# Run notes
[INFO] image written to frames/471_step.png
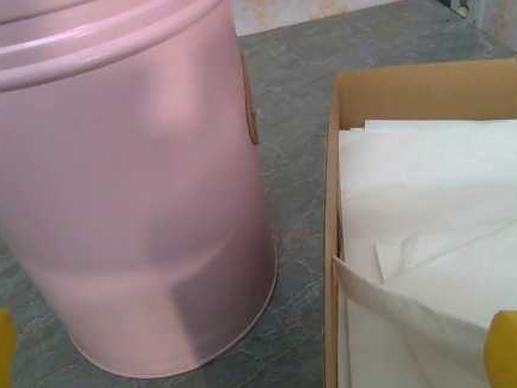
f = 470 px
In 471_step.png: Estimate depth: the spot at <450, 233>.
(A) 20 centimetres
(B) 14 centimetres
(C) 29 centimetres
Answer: (A) 20 centimetres
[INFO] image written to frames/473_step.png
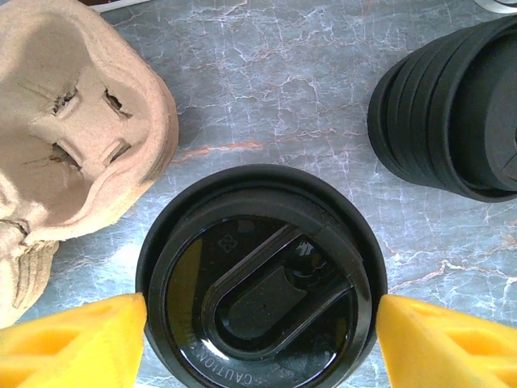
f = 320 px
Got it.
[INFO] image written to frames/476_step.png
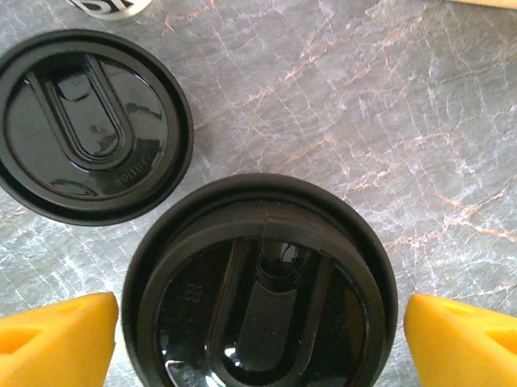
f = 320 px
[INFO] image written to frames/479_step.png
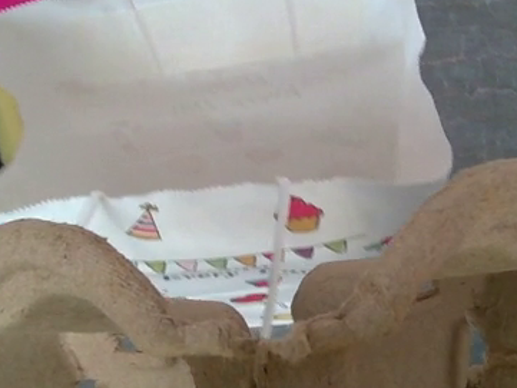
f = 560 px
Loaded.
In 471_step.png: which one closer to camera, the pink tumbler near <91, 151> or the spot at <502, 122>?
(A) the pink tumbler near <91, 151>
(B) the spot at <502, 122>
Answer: (A) the pink tumbler near <91, 151>
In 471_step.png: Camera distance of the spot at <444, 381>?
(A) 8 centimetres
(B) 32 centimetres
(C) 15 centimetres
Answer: (C) 15 centimetres
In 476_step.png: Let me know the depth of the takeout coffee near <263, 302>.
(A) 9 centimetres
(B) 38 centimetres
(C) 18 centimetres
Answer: (A) 9 centimetres
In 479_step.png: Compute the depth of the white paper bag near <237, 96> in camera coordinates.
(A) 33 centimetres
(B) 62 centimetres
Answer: (A) 33 centimetres
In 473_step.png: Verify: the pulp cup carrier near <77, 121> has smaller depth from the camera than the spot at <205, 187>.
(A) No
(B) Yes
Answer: (A) No
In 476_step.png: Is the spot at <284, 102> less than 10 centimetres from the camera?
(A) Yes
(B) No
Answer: (B) No
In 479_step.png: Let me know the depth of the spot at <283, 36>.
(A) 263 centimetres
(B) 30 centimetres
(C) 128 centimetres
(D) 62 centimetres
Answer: (B) 30 centimetres
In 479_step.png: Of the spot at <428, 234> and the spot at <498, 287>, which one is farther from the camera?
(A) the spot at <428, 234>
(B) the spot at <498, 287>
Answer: (B) the spot at <498, 287>
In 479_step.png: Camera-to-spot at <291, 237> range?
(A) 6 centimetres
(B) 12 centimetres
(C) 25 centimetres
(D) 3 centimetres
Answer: (C) 25 centimetres
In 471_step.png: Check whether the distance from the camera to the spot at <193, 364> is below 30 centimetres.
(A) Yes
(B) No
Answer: (A) Yes
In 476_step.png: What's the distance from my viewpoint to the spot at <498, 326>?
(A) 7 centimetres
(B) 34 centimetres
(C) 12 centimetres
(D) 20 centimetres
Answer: (A) 7 centimetres
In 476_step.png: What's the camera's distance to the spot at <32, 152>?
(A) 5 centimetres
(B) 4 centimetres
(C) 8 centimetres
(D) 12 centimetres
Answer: (D) 12 centimetres
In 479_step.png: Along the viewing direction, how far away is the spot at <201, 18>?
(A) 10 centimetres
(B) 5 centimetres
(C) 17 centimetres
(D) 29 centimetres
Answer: (D) 29 centimetres
